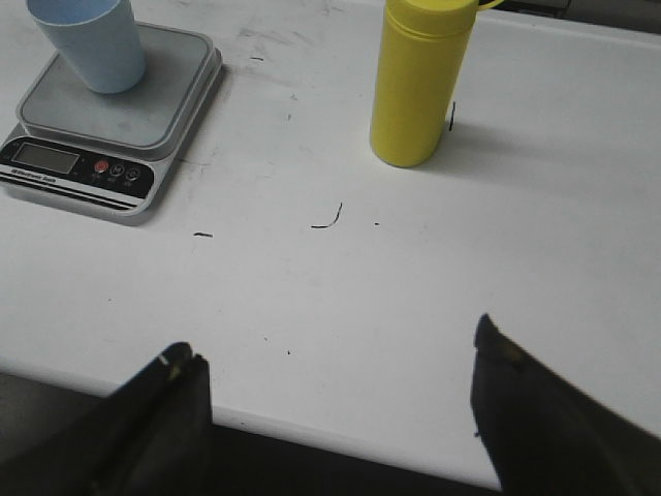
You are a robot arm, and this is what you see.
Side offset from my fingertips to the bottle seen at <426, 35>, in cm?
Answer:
right 6.1 centimetres
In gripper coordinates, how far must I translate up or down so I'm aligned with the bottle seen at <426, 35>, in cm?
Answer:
up 7.6 centimetres
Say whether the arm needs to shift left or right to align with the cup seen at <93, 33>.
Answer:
left
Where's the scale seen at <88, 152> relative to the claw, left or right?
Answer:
left
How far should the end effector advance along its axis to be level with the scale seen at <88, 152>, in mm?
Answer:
about 340 millimetres
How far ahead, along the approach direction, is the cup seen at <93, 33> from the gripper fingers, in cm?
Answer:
about 31.6 centimetres
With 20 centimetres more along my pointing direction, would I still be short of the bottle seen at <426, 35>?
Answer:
yep
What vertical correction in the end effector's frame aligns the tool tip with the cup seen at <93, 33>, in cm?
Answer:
up 7.8 centimetres
